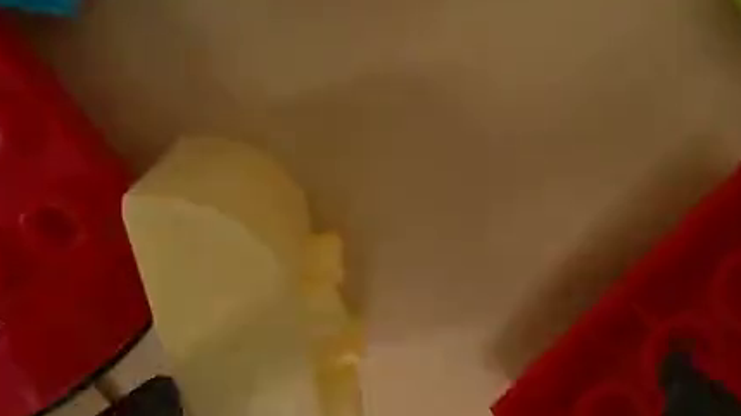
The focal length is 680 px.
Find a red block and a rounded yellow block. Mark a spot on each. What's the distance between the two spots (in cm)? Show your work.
Red block: at (726, 340), depth ≈ 10.6 cm
Rounded yellow block: at (228, 306), depth ≈ 9.3 cm
Offset in the image plane ≈ 7.5 cm
Depth offset = 10.6 - 9.3 = 1.3 cm
Straight-line distance = sqrt(offset in the image plane^2 + depth offset^2) = sqrt(7.5^2 + 1.3^2) = 7.6 cm
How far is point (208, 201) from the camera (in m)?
0.09
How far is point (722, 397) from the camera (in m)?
0.08
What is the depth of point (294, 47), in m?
0.11
